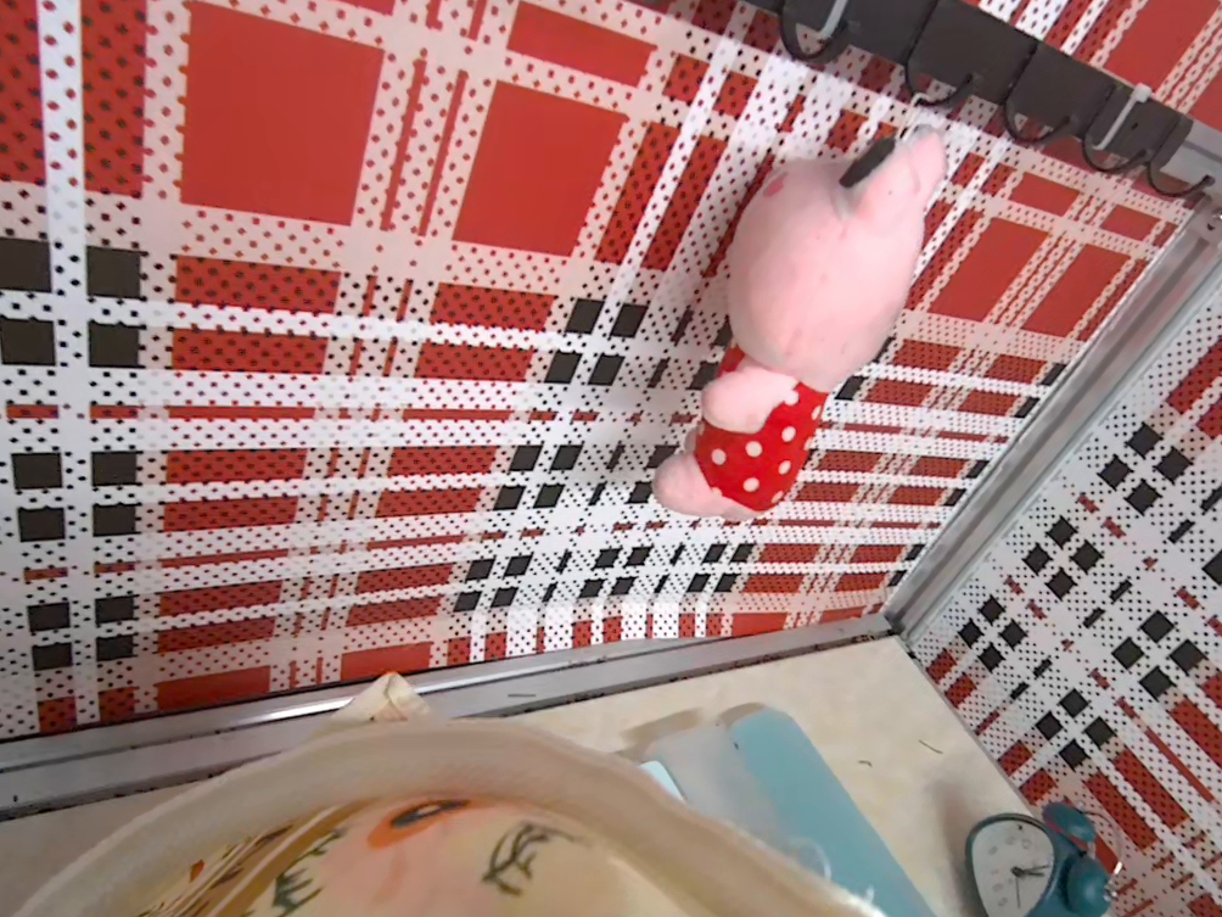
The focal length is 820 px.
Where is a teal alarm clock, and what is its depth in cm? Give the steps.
Position in the image: (1041, 883)
Edge pixels: (974, 900), (1107, 870)
Span in pixels = sqrt((1107 - 974)^2 + (900 - 870)^2) = 136 px
Physical span: about 9.3 cm
Depth = focal length * physical span / span in pixels = 820 * 9.3 / 136 = 56.1 cm
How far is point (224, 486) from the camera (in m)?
0.43
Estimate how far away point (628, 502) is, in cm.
61.1
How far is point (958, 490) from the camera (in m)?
0.79
